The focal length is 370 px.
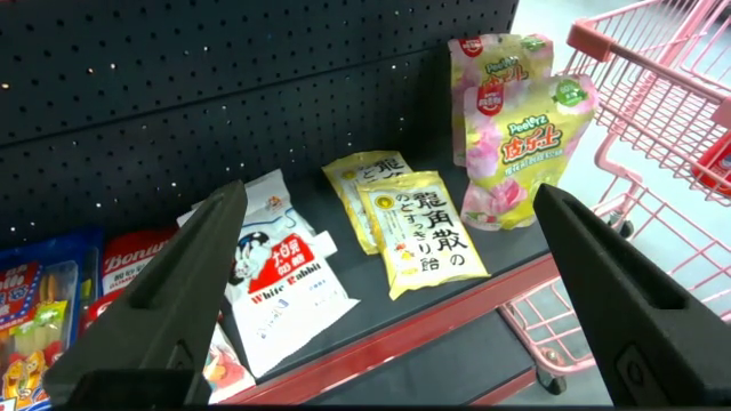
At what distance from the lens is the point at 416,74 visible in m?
0.58

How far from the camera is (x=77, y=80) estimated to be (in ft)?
1.29

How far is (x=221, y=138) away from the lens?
507 mm

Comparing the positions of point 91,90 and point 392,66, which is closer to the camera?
point 91,90

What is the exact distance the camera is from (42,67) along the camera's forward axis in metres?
0.37

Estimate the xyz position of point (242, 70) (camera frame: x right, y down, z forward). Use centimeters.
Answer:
(-15.1, -17.6, 46.1)

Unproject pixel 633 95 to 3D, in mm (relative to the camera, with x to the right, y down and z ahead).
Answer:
(360, -157, 496)

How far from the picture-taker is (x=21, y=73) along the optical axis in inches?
14.56

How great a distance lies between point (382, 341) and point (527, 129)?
311 mm

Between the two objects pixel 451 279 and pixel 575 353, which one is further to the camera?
pixel 575 353

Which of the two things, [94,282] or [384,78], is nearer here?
[94,282]

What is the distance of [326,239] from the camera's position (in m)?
0.49

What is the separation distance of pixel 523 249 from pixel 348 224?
0.810 ft

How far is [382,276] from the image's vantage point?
484 millimetres

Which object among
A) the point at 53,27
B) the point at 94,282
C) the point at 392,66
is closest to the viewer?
the point at 53,27

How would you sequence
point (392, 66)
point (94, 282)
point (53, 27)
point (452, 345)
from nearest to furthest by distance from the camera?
point (53, 27), point (94, 282), point (392, 66), point (452, 345)

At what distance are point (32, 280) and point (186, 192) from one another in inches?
7.83

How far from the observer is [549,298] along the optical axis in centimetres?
95.1

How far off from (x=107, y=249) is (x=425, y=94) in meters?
0.52

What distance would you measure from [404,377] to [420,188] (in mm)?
440

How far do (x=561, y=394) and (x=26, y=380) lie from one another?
0.93 m

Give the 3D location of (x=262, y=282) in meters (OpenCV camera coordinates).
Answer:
(-0.119, 0.082, 0.434)

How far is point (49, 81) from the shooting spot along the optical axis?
1.259ft
